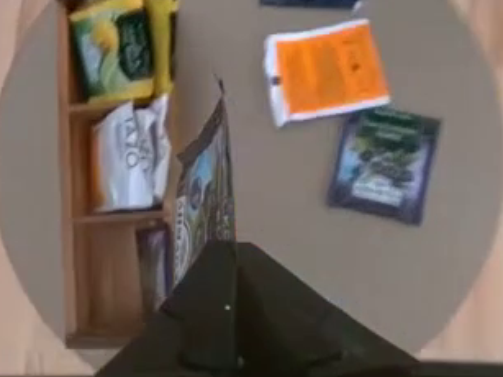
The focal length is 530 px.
If the wrist camera rolled 180 degrees about its lens axis, on which side of the orange packet at (325, 76) would the white packet at (122, 145) appear, left or right?
Answer:
Right.
Going sideways from the left border of the picture to the white packet at (122, 145), would the path cross the orange packet at (325, 76)'s horizontal position?
Answer:
No.
